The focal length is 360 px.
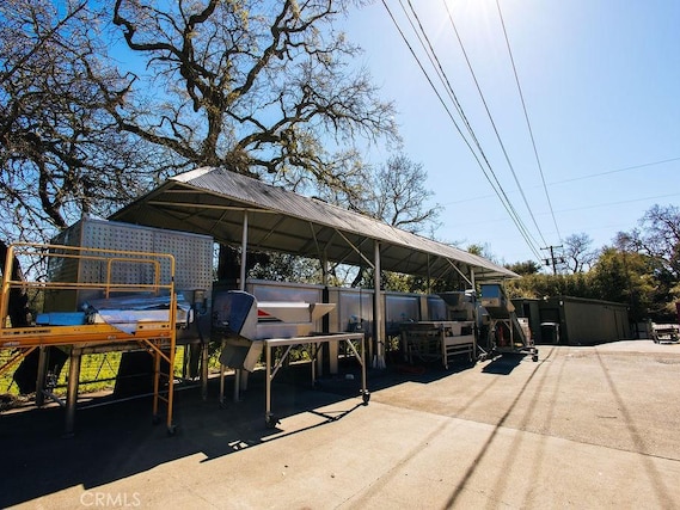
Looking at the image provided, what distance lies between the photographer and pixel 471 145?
8.63 metres

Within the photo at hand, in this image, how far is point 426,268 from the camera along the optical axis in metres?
15.3

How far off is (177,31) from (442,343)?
1268 cm

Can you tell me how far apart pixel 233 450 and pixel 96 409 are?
312cm

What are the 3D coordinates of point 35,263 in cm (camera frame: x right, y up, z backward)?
(-579, -16, -653)

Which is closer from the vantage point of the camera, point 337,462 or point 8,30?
point 337,462

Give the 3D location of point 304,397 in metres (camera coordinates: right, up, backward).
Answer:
(-0.65, -2.55, -6.41)

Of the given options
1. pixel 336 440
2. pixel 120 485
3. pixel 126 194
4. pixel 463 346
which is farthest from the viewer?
pixel 463 346

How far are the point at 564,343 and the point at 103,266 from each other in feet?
64.6

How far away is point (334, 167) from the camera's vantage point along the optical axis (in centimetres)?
1450

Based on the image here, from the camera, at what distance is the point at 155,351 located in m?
4.13

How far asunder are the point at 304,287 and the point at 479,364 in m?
5.74

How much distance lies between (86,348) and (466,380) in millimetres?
7112

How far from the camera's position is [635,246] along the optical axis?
4049 centimetres

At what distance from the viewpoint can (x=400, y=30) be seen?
19.0ft

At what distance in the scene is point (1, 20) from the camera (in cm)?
465

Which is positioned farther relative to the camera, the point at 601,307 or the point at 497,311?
the point at 601,307

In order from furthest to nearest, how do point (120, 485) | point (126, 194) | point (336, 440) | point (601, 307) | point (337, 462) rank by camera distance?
point (601, 307) → point (126, 194) → point (336, 440) → point (337, 462) → point (120, 485)

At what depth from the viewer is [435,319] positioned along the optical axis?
41.5 ft

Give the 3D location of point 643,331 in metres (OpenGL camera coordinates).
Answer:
(20.14, -5.09, -24.95)

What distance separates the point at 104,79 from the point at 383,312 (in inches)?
322

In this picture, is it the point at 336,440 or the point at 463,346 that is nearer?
the point at 336,440

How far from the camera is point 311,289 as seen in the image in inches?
321
